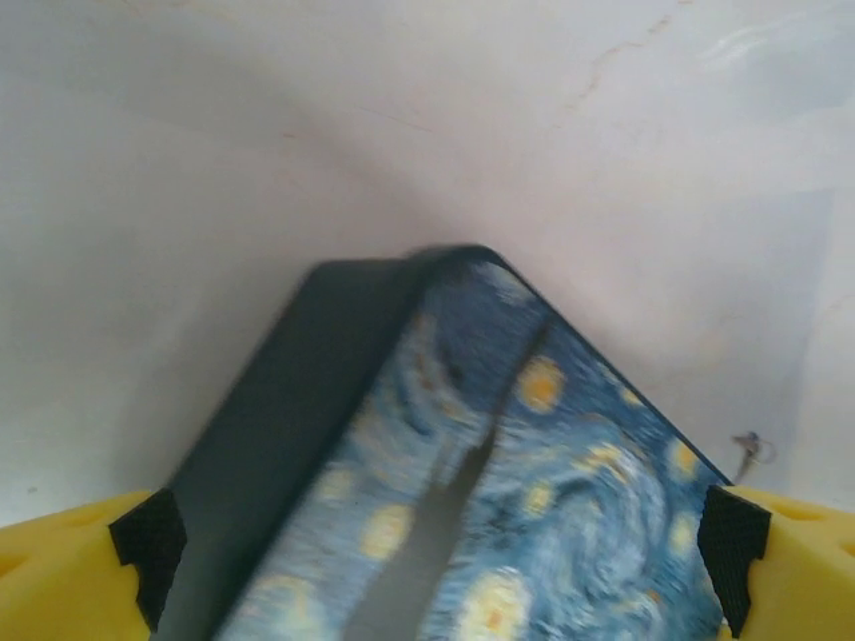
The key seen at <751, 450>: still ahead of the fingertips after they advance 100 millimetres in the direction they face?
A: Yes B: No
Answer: A
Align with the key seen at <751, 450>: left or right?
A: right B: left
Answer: A
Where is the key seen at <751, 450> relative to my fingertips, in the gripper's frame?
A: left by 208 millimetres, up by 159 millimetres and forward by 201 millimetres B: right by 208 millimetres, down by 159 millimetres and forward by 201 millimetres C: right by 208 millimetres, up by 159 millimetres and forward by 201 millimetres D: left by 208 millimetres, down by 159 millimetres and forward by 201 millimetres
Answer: B
